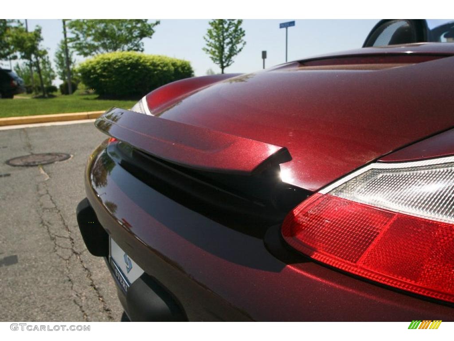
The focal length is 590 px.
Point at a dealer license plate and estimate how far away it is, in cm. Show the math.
Location: (123, 266)
Endpoints: (109, 238), (131, 283)
Size in pixels = sqrt((131 - 109)^2 + (283 - 238)^2) = 50 px
Real size ≈ 19.3 cm
Distance = focal length * real size / size in pixels = 590 * 19.3 / 50 = 227.7 cm
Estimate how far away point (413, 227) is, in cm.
167.9
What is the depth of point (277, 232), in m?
1.845
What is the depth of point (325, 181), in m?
1.829
